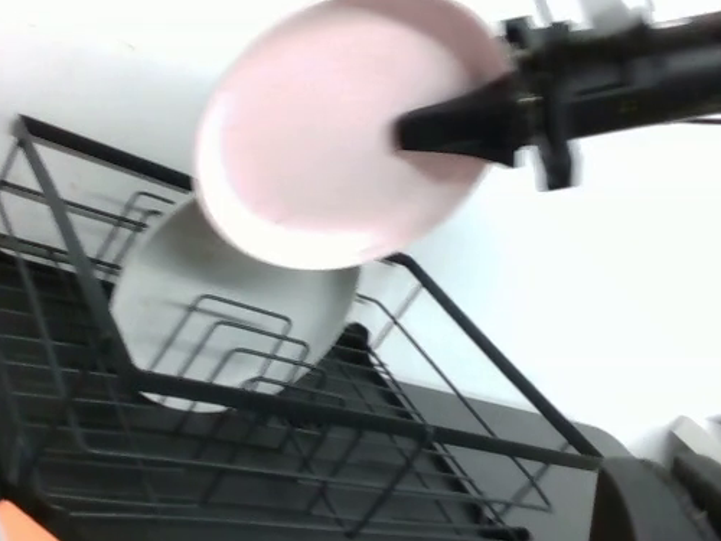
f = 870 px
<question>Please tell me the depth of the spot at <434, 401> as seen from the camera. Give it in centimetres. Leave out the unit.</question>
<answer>96.1</answer>
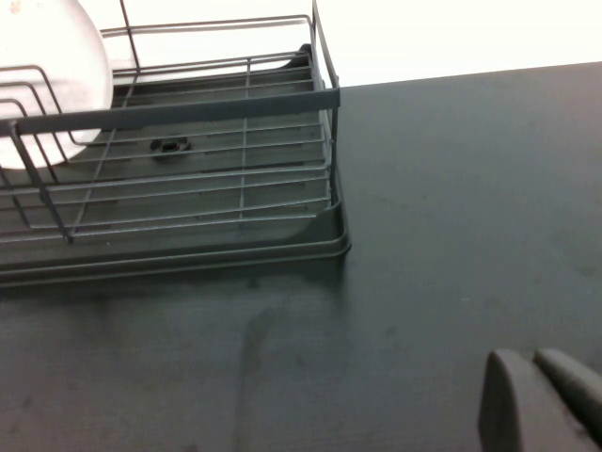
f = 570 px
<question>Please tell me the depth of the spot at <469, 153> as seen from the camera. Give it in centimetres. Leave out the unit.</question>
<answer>50.9</answer>
